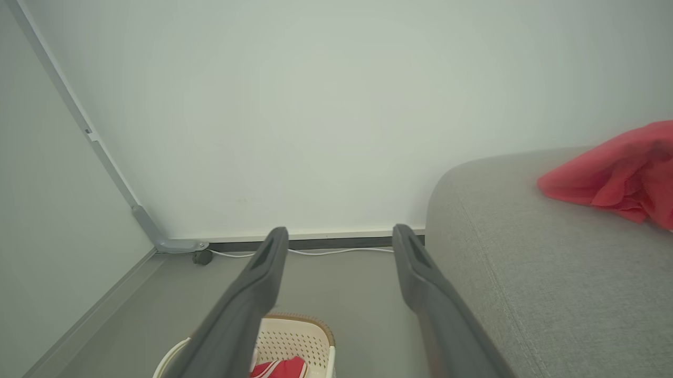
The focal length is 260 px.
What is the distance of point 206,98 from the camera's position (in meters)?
0.706

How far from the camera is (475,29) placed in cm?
55.2

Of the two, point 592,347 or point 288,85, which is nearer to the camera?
point 592,347

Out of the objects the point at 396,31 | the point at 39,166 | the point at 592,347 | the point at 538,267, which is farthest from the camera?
the point at 39,166

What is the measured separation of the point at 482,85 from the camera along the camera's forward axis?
604mm

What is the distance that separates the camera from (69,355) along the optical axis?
645 millimetres

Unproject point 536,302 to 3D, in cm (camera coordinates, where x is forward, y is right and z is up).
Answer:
(23.5, 19.0, -10.7)

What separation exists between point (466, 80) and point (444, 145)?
0.515 feet

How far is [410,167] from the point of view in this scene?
73.2 centimetres

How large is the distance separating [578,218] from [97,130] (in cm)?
116.6

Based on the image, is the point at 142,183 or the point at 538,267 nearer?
the point at 538,267

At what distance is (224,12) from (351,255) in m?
0.737

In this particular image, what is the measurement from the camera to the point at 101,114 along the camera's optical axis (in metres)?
0.766

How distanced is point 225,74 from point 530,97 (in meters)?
0.730

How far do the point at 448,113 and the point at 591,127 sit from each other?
342mm

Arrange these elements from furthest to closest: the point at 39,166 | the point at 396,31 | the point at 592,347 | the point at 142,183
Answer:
the point at 142,183, the point at 39,166, the point at 396,31, the point at 592,347

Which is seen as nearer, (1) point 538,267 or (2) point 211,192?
(1) point 538,267

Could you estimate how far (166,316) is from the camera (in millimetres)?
745

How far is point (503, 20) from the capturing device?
1.764ft

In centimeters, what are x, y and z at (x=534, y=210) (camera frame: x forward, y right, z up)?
(33.3, 25.6, -2.8)

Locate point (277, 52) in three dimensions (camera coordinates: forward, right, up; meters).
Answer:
(0.628, -0.141, 0.320)

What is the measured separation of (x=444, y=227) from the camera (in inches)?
17.54
